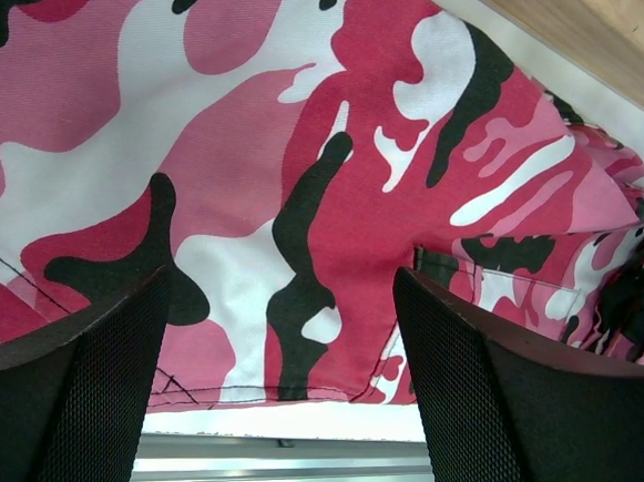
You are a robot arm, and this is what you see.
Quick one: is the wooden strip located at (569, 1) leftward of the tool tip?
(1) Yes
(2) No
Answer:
(2) No
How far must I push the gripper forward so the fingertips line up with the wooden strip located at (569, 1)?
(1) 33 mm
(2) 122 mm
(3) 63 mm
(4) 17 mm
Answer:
(2) 122 mm
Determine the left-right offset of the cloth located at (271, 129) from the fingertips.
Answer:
4 mm left
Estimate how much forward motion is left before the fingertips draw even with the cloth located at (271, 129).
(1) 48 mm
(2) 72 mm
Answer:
(2) 72 mm
